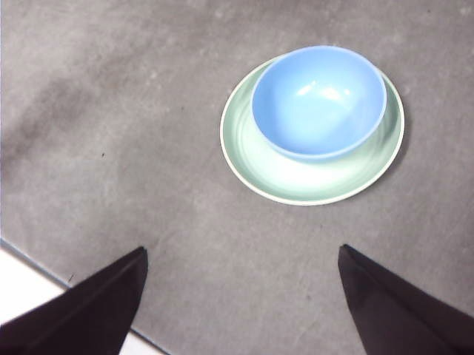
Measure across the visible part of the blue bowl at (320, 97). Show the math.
Actual span: about 13.2 cm
Opposite edges: (256, 123), (382, 81)
Span in pixels = sqrt((382 - 256)^2 + (123 - 81)^2) = 133 px
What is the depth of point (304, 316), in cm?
31.6
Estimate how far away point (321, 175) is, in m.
0.363
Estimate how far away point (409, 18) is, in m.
0.428
